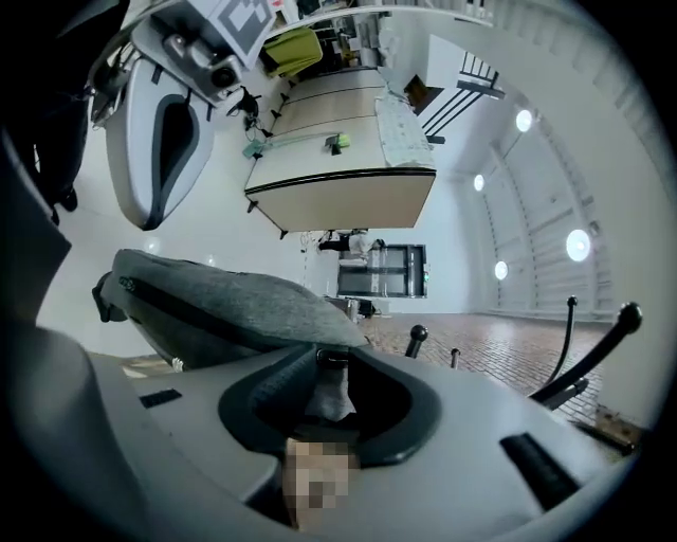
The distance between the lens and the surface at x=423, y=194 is 48.4 in.
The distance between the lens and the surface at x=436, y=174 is 39.5 in.
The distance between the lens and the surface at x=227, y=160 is 45.2 in.
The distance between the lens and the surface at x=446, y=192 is 170.1 in.
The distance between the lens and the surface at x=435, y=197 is 173.8 in.
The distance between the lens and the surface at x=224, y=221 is 49.3 in.
